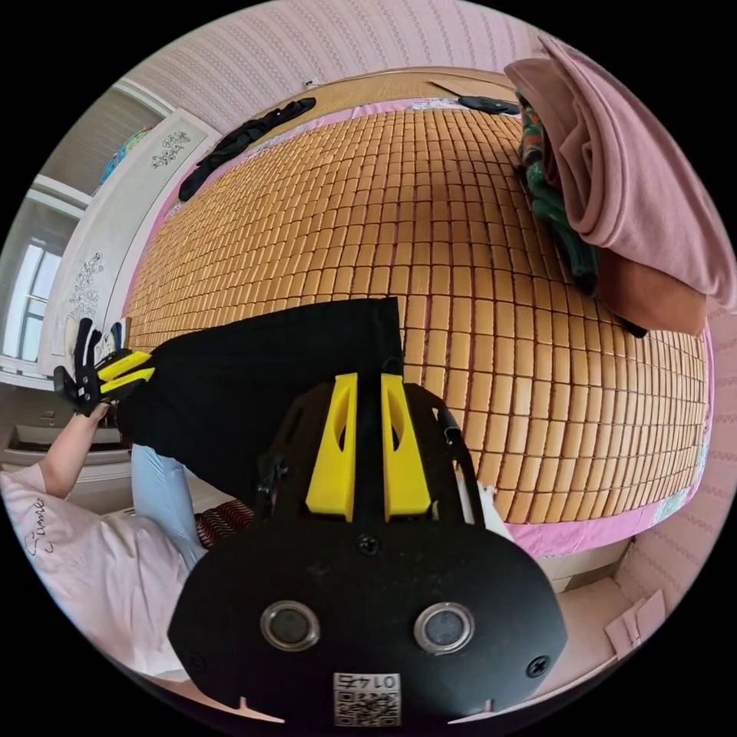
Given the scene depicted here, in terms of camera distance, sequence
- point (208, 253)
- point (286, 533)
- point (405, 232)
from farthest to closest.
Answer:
point (208, 253) > point (405, 232) > point (286, 533)

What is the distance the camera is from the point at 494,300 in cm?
18.9

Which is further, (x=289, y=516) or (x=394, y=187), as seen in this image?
(x=394, y=187)

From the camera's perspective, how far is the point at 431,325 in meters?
0.207

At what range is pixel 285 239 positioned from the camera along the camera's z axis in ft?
0.957

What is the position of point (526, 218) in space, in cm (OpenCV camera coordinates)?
(20.1, -19.8, 18.2)

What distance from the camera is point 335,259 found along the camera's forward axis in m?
0.248

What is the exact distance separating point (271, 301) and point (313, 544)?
0.979ft

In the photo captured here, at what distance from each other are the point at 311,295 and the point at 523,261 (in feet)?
0.836

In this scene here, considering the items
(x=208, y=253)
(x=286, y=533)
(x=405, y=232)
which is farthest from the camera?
(x=208, y=253)

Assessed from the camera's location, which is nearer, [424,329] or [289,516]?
[289,516]

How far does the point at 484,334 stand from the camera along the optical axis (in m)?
0.190

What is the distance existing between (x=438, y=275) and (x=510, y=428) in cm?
17.2

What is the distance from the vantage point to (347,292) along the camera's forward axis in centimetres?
23.8

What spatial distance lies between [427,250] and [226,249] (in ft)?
1.295

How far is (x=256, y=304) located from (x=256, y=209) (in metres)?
0.246

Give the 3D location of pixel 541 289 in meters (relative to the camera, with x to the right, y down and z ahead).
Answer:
(0.187, -0.091, 0.174)

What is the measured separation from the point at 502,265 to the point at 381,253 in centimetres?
13.9

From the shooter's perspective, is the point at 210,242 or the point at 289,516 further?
the point at 210,242

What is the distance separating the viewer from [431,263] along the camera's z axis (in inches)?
8.41

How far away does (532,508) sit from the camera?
0.515 feet

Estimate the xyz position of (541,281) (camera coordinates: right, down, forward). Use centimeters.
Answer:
(18.9, -10.2, 17.4)

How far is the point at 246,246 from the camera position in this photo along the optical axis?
0.319 metres
